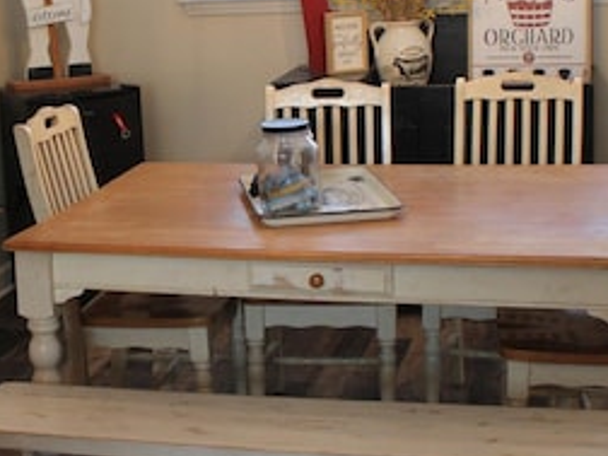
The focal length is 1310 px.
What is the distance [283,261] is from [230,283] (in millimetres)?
149

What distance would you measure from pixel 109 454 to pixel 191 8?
2.90 m

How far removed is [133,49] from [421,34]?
1293mm

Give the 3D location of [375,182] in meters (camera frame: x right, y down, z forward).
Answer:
(0.18, -0.12, 3.46)

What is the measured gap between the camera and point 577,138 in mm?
3893

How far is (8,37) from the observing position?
17.5 feet

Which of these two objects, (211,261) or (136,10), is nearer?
(211,261)

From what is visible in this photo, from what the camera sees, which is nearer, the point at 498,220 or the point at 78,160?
the point at 498,220

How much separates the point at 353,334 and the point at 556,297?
75.3 inches

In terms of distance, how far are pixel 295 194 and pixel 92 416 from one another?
2.37 ft

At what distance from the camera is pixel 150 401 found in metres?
2.98

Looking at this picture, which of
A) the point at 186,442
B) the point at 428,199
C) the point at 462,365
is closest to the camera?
the point at 186,442

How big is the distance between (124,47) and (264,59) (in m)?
0.61

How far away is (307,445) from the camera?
2755 mm

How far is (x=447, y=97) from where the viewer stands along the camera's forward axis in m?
4.75

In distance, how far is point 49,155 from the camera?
3640mm

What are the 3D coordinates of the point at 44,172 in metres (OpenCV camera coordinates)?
(-0.72, -0.15, 3.60)

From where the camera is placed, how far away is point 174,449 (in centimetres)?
278

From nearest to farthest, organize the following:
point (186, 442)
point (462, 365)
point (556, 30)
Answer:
point (186, 442) < point (462, 365) < point (556, 30)

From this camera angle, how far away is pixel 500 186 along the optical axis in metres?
3.49

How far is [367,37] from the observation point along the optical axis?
498 centimetres

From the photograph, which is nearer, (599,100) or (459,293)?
(459,293)

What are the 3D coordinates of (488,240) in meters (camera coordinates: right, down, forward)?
(0.40, 0.03, 2.96)
